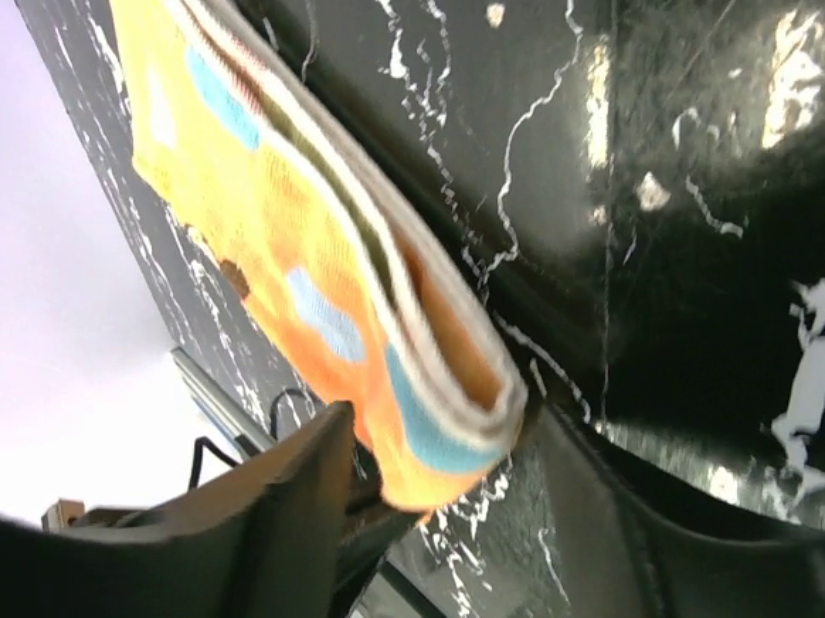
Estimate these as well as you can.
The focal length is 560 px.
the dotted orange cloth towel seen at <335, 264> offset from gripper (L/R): 1.4 inches to the left
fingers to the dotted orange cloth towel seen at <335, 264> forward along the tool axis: 2.1 inches
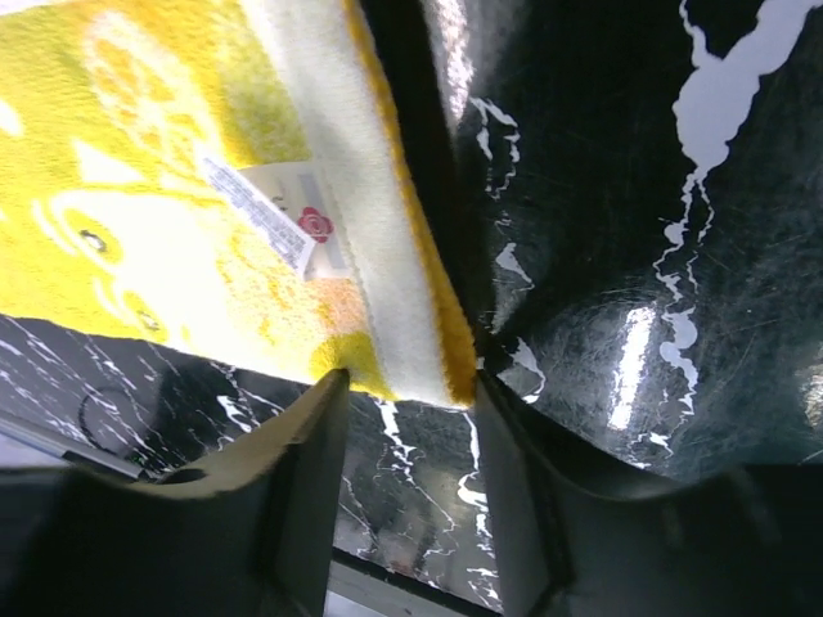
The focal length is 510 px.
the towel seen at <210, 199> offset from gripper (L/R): 2.0 inches to the left
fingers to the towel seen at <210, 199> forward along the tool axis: 1.0 inches
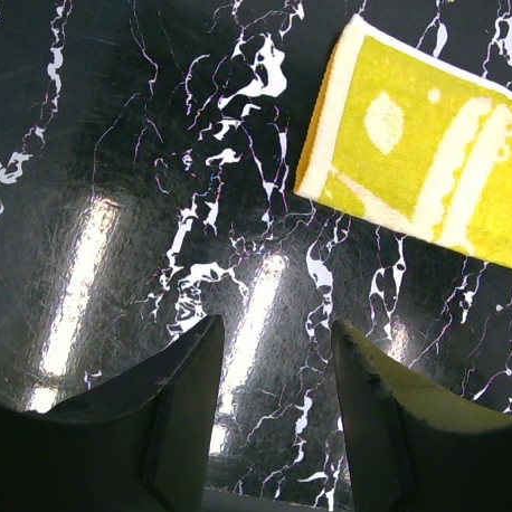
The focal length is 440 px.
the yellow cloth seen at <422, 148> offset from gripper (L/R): 3.9 inches to the right
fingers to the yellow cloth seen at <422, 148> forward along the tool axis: 7.4 inches
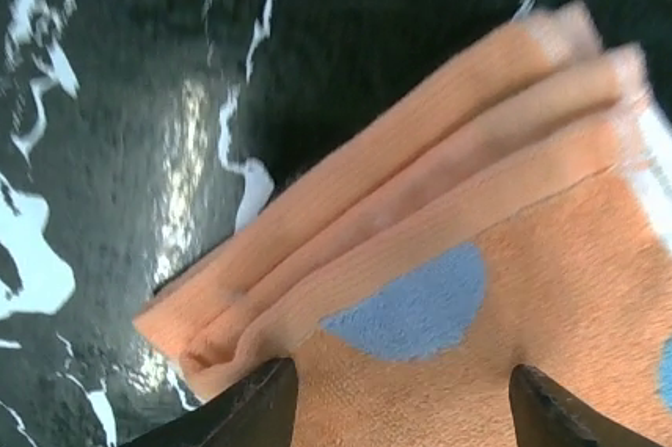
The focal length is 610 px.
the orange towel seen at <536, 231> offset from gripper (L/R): 1.2 inches to the right
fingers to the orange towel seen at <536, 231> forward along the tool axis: 0.7 inches
